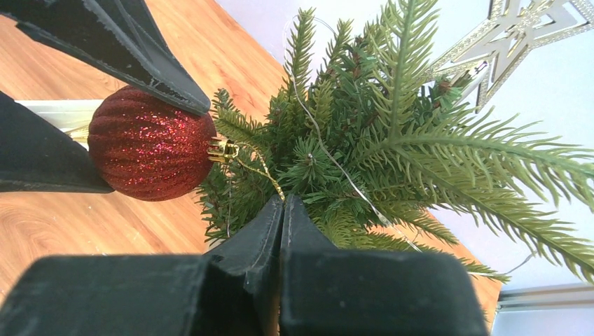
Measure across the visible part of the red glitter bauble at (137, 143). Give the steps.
Actual span ≈ 5.5 cm
Opposite edges: (90, 126), (209, 170)
Span in pixels = sqrt((209 - 90)^2 + (170 - 126)^2) = 127 px
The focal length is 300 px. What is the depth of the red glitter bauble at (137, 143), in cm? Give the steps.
Depth = focal length * actual span / span in pixels = 300 * 5.5 / 127 = 13.0 cm
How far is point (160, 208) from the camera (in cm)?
44.4
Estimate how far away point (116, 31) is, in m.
0.086
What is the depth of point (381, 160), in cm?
14.4
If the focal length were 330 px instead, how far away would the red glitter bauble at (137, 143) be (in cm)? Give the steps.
Depth = focal length * actual span / span in pixels = 330 * 5.5 / 127 = 14.3 cm
